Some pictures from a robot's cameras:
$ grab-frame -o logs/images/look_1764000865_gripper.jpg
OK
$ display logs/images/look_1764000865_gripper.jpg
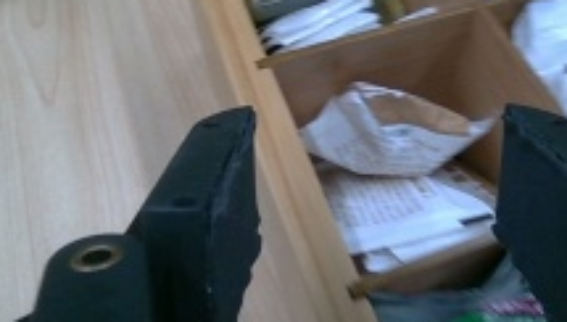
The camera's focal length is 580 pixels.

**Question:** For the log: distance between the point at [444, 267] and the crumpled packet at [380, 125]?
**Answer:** 5.9 cm

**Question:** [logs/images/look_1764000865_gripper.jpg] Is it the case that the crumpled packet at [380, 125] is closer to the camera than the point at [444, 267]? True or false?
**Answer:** false

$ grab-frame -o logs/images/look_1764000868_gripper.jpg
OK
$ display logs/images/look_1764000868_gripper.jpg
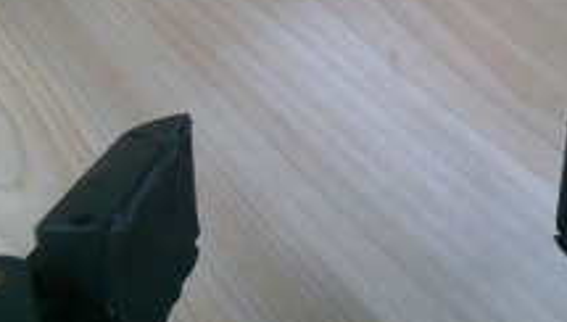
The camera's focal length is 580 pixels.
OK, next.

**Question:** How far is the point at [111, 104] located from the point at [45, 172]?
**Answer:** 2.4 cm

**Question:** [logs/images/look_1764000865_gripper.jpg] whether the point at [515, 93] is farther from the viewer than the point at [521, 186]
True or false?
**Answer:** true

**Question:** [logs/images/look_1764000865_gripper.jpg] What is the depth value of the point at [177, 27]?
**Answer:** 27.3 cm

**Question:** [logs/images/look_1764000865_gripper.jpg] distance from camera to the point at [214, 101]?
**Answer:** 25.1 cm

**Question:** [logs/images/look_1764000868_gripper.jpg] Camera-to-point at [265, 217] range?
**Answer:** 15.2 cm

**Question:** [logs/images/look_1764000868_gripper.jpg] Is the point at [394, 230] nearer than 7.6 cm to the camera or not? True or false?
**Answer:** false

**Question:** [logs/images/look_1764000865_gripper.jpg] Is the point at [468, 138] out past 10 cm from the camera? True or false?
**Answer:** true

